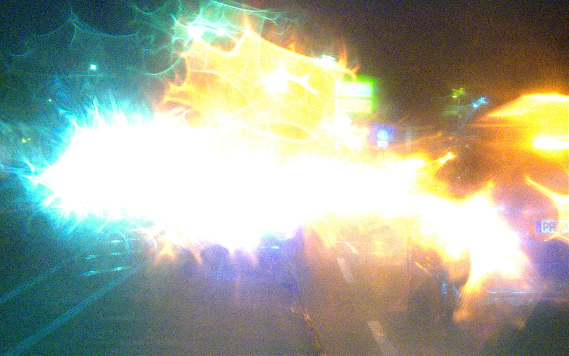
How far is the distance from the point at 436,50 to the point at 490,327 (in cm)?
5425

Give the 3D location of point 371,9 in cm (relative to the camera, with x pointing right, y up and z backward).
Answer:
(534, 985, -6112)

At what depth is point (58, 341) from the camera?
838 centimetres

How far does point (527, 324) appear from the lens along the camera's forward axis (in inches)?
315

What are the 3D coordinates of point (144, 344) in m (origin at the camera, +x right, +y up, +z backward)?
(-1.11, -1.36, -8.14)

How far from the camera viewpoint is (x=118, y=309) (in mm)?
10077

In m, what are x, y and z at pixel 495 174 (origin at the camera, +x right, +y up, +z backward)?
(1.70, 0.00, -8.10)

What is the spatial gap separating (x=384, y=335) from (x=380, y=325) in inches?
21.1

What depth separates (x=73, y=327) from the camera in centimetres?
914

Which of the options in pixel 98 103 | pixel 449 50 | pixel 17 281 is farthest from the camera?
pixel 98 103

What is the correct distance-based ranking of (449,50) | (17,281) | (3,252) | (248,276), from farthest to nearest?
(449,50), (3,252), (248,276), (17,281)

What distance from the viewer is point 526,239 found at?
26.5ft

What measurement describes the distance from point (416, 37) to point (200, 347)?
54649 mm

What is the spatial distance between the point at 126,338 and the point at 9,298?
2.64 meters

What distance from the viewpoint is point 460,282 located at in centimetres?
806

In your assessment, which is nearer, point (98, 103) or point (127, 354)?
point (127, 354)

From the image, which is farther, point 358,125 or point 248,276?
point 358,125

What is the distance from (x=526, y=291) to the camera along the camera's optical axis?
803cm

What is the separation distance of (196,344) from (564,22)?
3905 millimetres

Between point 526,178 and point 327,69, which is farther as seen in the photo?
point 327,69

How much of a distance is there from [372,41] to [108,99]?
23.9 metres

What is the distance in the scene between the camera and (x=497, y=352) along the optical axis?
8.08 meters

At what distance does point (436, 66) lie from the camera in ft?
200
